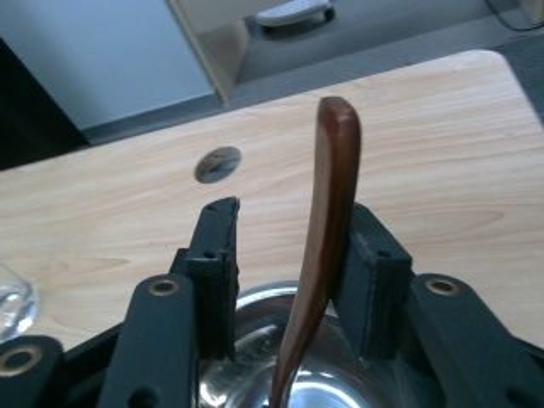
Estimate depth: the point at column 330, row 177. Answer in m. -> 0.071 metres
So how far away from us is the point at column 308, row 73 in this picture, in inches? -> 59.7 inches
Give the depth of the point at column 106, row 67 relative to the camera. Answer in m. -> 1.521 metres
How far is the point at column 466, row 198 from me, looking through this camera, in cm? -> 23.6 centimetres
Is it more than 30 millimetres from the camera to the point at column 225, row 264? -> yep
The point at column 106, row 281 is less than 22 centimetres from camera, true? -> nope
